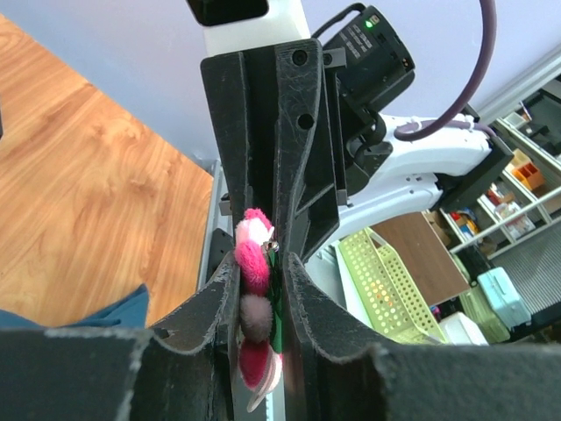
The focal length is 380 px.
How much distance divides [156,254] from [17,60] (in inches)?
12.80

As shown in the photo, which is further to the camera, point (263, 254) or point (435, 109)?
point (435, 109)

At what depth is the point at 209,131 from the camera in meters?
0.720

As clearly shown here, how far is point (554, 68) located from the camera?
26.73 inches

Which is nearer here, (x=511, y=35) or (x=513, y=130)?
(x=511, y=35)

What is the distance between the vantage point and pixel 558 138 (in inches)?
166.11

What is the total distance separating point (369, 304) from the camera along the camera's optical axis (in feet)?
2.763

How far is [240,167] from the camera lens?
0.180 m

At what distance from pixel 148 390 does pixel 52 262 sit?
0.387m

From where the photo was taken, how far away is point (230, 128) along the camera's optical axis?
7.41 inches

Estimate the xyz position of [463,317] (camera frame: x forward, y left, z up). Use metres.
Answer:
(3.621, -1.724, -1.009)

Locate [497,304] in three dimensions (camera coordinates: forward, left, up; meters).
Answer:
(3.630, -2.049, -0.894)

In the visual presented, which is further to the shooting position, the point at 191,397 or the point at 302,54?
the point at 302,54

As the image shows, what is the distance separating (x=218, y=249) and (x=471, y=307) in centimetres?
394.0

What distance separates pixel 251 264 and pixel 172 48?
1.982ft

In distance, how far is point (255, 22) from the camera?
0.651ft

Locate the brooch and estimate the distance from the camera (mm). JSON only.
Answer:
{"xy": [254, 267], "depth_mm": 124}

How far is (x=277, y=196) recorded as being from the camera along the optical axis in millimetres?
168
